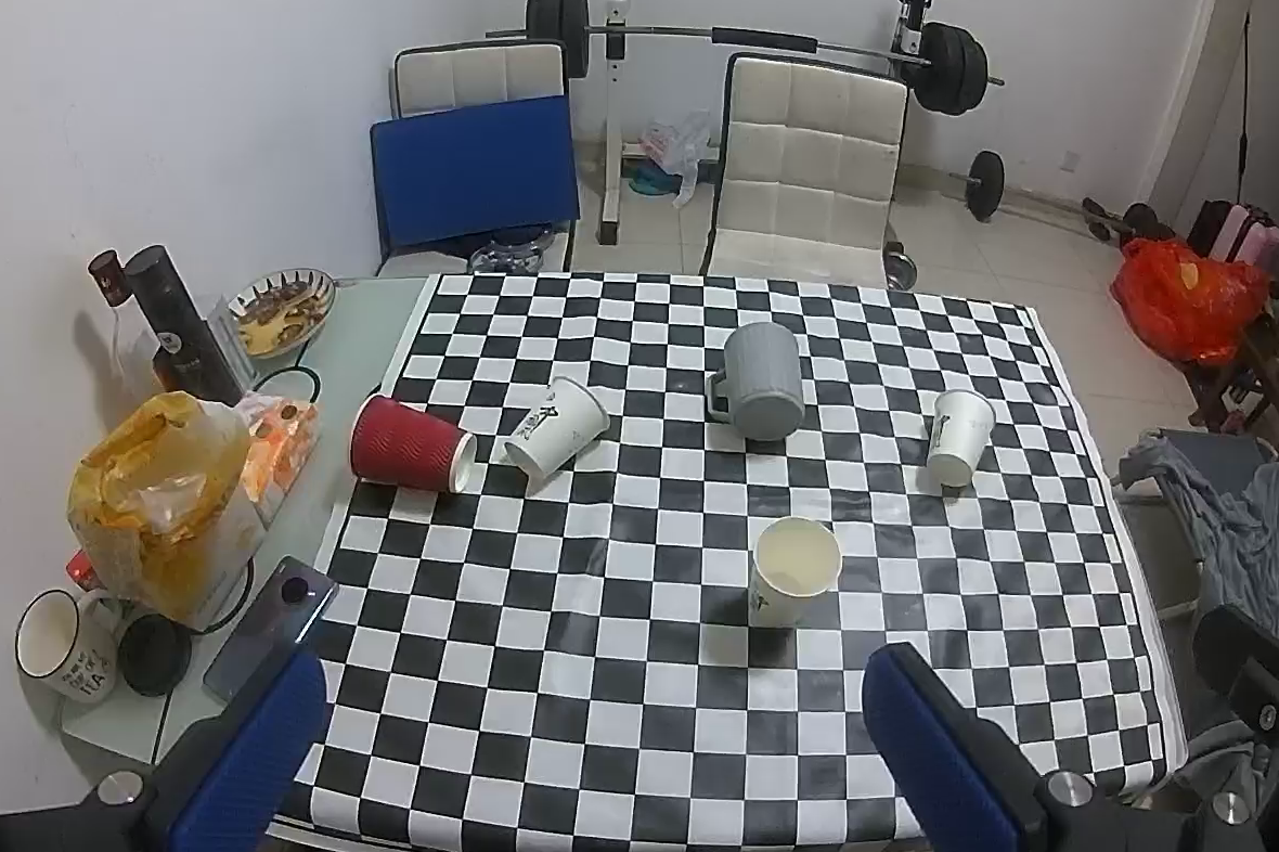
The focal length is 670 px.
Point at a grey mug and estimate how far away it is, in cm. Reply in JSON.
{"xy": [757, 389], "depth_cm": 65.1}
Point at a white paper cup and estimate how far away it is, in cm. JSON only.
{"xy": [799, 560], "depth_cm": 52.0}
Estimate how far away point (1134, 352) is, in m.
1.858
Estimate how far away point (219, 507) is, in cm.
47.9
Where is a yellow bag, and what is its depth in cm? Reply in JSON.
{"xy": [160, 512], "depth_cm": 41.1}
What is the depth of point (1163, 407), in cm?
169.1
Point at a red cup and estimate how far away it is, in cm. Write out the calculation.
Pixel: (413, 448)
Endpoints: (352, 429), (466, 473)
Span in the image = sqrt((466 - 352)^2 + (473 - 429)^2) = 122 px
True span: about 12.1 cm
Depth = focal length * true span / span in the image = 670 * 12.1 / 122 = 66.5 cm
